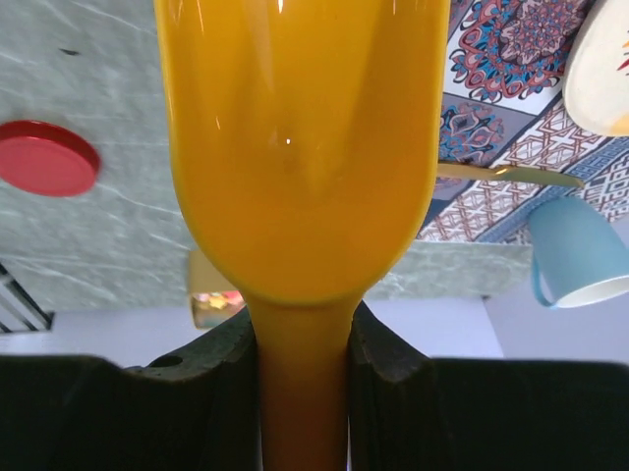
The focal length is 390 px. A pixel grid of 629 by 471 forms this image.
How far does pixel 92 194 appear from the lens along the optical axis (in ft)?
1.009

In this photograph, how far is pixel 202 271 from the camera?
0.390 m

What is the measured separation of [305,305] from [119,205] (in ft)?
0.967

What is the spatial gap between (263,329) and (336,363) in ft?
0.062

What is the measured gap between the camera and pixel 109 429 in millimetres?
38

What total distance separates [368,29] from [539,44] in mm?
228

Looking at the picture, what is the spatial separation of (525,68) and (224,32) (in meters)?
0.253

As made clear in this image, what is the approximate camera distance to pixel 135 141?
0.268m

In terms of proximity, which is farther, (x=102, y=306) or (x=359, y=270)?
(x=102, y=306)

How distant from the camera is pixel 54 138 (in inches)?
9.64

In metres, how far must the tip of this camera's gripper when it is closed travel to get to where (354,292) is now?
0.063

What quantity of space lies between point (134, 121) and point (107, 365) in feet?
0.835

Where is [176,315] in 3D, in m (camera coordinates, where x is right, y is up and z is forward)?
(-0.216, -0.121, 0.571)

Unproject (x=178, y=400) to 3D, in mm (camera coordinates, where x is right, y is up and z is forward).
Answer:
(-18, -21, 49)

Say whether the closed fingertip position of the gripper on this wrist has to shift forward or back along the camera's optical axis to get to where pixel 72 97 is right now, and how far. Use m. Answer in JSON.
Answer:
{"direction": "forward", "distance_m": 0.082}

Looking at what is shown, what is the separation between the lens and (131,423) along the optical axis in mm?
42

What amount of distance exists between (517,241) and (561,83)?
0.269 metres

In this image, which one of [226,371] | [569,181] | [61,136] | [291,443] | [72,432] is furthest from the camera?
[569,181]

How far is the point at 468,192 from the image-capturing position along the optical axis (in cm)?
38.5

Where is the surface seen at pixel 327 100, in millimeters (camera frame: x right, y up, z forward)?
(1, 28, 81)

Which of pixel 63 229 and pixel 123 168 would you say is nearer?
pixel 123 168

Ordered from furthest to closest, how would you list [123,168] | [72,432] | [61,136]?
1. [123,168]
2. [61,136]
3. [72,432]

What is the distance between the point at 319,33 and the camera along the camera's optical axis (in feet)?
0.251

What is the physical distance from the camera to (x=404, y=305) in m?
0.678

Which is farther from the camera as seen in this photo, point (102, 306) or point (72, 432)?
point (102, 306)

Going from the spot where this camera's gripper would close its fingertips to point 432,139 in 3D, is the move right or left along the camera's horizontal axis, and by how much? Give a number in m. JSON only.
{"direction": "right", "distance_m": 0.029}

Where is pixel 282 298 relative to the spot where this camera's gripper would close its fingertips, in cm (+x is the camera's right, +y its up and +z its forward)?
(-0.3, 0.4, -6.4)
